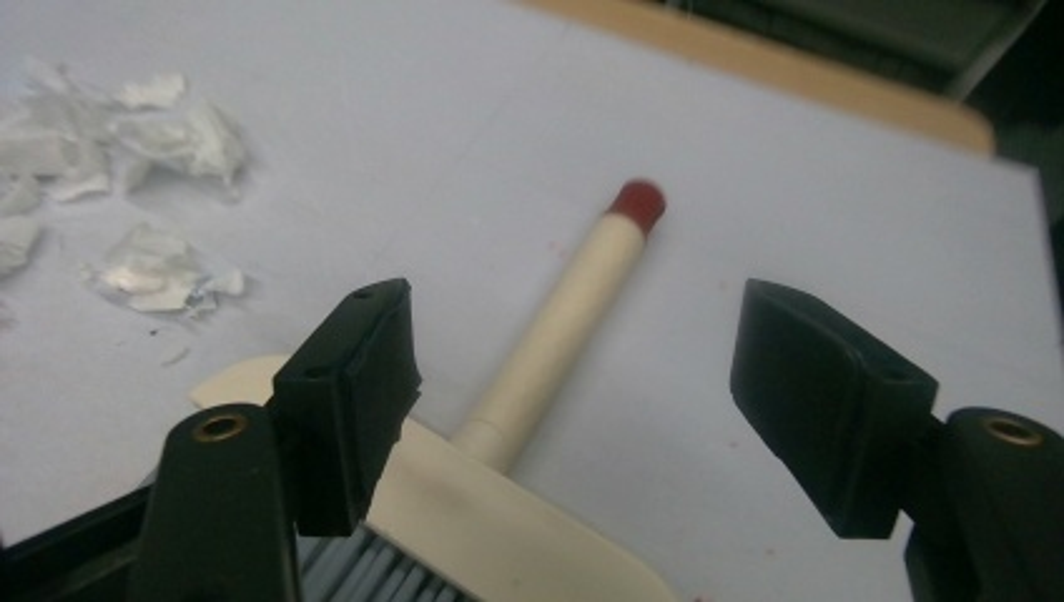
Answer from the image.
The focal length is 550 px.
Please tell me the depth of the brush handle as seen from the camera. Give it in mm.
203 mm.
Would the brush handle go between two walls 50 mm apart?
Yes.
